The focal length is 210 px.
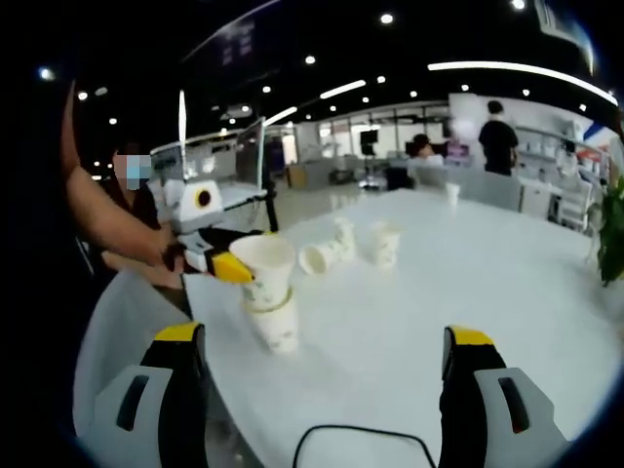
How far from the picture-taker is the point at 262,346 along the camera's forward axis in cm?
27.1

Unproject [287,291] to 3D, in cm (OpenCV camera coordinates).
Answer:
(-3.9, 6.1, 22.5)

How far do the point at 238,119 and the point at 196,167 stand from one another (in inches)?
71.70

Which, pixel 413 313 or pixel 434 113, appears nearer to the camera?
pixel 413 313

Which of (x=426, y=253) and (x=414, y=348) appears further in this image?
(x=426, y=253)

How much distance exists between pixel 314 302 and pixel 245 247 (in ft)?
0.622

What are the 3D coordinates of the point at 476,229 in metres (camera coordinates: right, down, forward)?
(0.511, -0.025, 0.546)

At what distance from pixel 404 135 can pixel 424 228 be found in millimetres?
5517

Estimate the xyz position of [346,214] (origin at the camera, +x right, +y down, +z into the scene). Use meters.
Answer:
(0.098, -0.092, 0.816)

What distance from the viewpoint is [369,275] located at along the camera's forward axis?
41.8 cm

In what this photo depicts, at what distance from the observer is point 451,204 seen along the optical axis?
2.650 ft

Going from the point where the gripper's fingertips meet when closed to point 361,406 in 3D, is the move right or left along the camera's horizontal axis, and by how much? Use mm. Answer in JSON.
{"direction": "right", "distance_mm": 33}

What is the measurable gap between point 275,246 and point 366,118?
19.974ft

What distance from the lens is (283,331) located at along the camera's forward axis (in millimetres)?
233

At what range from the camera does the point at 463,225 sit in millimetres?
587

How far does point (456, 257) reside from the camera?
424 millimetres

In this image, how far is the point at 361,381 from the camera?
0.204 metres

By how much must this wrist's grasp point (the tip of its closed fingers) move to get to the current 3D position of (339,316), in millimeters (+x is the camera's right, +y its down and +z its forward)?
(18, 74, 192)

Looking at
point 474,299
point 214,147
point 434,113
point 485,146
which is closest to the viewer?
point 474,299

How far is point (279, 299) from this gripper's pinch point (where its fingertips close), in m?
0.105

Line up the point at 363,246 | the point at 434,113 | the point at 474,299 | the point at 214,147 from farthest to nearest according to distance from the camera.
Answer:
the point at 214,147 → the point at 434,113 → the point at 363,246 → the point at 474,299

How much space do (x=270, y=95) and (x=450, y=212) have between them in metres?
5.130

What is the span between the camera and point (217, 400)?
18.3 cm

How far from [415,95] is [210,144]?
568.8 cm

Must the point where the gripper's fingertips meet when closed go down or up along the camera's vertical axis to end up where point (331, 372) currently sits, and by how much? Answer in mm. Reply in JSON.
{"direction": "down", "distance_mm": 118}

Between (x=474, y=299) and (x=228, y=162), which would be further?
(x=228, y=162)

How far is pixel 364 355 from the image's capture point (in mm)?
243
